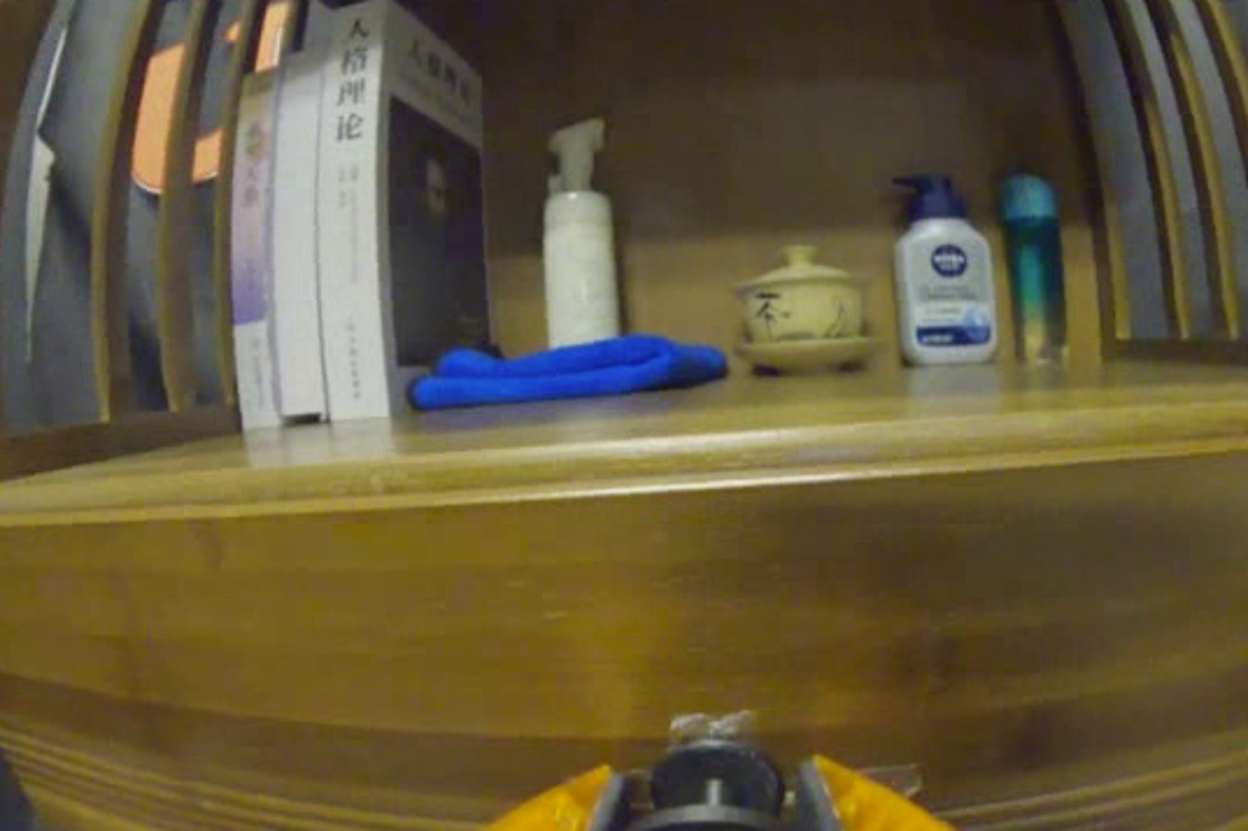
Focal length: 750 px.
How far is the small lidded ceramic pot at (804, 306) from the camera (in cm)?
43.5
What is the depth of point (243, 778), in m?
0.15
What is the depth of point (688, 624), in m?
0.14
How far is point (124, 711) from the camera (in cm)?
15.1
